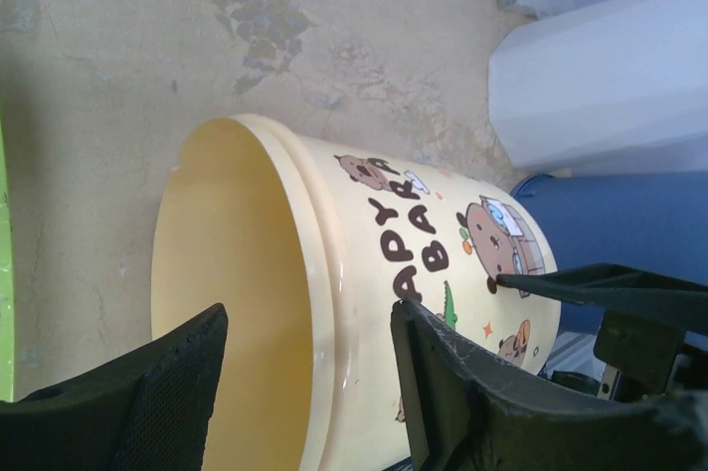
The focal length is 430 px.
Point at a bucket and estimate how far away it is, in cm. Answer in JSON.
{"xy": [316, 230], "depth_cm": 17.5}
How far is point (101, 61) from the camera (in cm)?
32.5
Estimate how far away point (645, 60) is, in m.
0.45
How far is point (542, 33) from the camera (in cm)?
55.4
